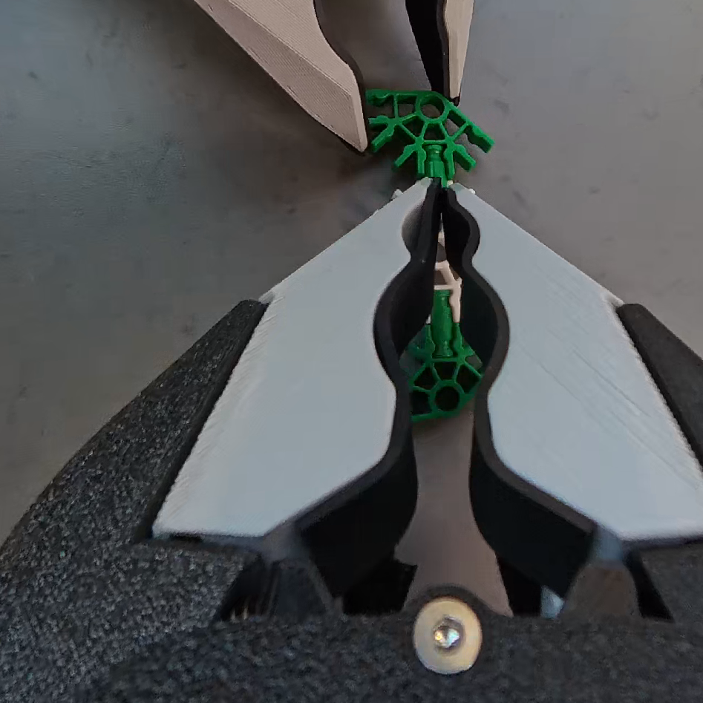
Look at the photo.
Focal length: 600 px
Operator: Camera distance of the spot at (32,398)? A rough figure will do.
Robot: 16 centimeters from the camera.
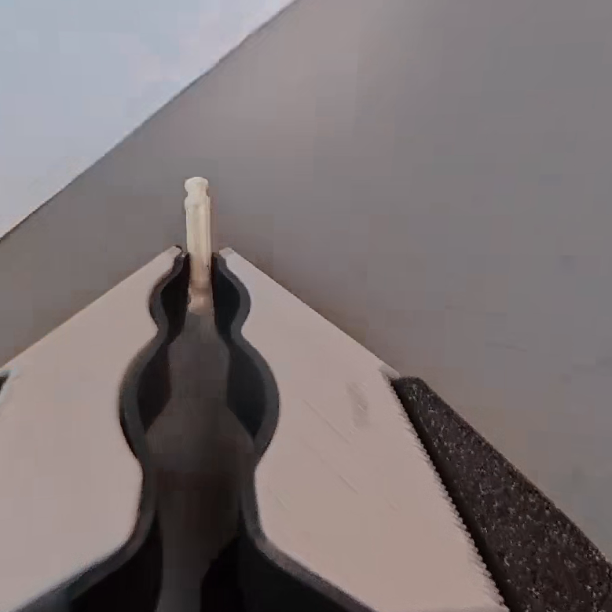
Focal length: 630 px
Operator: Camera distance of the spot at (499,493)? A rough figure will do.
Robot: 8 centimeters from the camera.
